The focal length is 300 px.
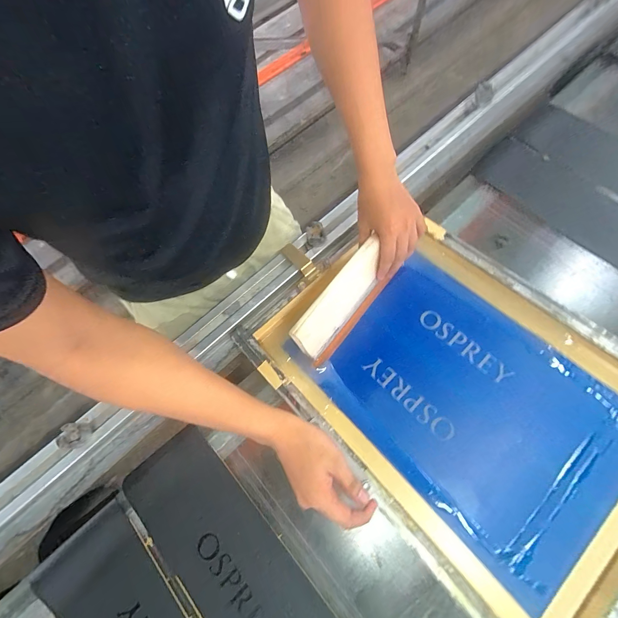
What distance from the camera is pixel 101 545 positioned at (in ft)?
1.387

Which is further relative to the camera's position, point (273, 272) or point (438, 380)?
point (273, 272)

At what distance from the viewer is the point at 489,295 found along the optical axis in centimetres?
48.5

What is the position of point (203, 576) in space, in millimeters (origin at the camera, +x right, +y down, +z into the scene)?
(-143, 363, 403)

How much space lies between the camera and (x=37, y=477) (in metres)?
0.449

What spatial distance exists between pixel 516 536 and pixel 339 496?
0.225 m

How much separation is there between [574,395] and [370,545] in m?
0.347

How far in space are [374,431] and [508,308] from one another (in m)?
0.288

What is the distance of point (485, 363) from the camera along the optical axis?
1.470ft

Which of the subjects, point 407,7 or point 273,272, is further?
point 407,7

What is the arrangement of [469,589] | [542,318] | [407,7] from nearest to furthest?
[469,589] → [542,318] → [407,7]

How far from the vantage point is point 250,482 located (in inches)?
17.44

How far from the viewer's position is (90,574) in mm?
410

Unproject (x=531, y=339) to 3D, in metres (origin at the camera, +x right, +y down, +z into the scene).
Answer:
(0.336, 0.046, 0.449)

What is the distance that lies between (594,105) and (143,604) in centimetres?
128.0

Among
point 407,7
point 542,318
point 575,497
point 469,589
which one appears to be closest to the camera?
point 469,589

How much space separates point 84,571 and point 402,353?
1.800 ft

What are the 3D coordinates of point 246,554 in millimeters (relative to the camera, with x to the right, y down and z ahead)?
(-87, 344, 416)

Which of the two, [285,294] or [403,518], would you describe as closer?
[403,518]

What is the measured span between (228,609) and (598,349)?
609mm

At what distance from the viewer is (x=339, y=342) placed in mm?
482

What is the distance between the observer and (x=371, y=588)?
388mm

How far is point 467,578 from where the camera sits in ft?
1.110
